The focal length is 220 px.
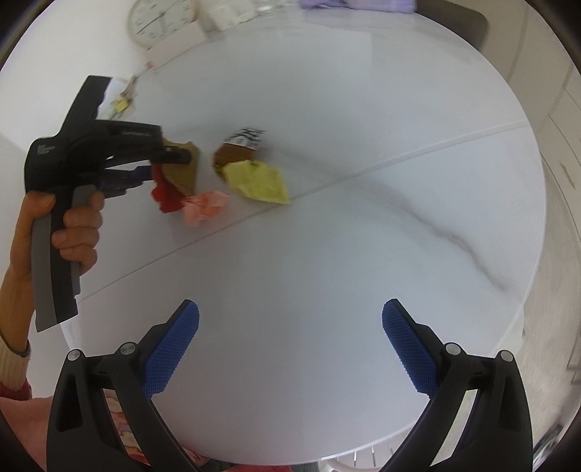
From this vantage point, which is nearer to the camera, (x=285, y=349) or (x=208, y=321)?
(x=285, y=349)

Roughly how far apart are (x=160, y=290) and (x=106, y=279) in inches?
5.24

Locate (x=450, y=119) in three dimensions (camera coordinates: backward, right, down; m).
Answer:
(-0.187, 0.192, -0.143)

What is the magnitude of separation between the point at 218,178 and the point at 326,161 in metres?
0.12

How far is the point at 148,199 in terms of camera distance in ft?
0.85

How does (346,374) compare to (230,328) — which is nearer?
(346,374)

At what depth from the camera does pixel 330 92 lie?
23.6 cm

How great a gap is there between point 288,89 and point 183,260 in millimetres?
255

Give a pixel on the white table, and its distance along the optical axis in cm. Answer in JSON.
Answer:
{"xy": [363, 254], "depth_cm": 17.5}

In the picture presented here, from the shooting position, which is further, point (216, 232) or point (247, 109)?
point (247, 109)

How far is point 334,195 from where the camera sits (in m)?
0.20

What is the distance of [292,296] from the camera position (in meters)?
0.18

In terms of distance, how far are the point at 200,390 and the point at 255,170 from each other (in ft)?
0.73

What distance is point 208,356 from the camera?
7.11 inches

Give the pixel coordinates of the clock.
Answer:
[159, 18]

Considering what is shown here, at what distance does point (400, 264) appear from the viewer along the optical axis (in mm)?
165

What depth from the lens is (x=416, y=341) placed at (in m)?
0.07

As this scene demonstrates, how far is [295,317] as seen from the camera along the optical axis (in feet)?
0.57

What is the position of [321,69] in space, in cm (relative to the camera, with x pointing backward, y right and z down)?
(-25.7, 4.7, -25.0)
